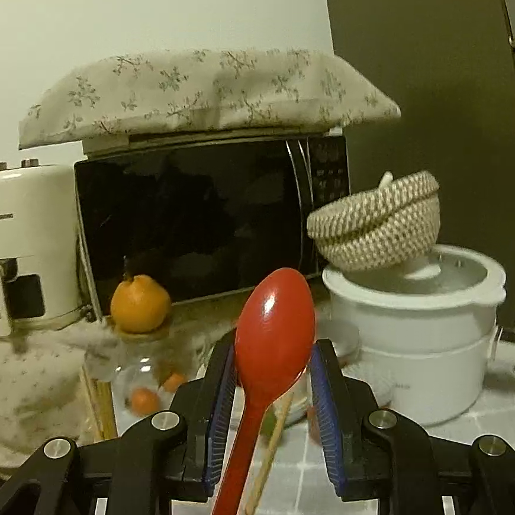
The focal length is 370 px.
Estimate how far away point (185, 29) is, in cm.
74.8
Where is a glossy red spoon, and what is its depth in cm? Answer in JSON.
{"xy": [274, 338], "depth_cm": 11.5}
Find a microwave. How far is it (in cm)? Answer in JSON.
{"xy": [205, 218], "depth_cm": 54.1}
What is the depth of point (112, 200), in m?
0.48
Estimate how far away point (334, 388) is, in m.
0.09
